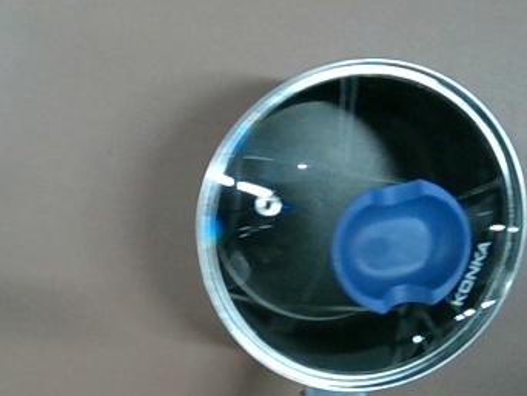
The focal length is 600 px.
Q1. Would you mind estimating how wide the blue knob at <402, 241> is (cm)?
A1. Around 6.2 cm, I'd say.

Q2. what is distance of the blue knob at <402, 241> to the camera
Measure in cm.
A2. 26.2 cm, roughly.

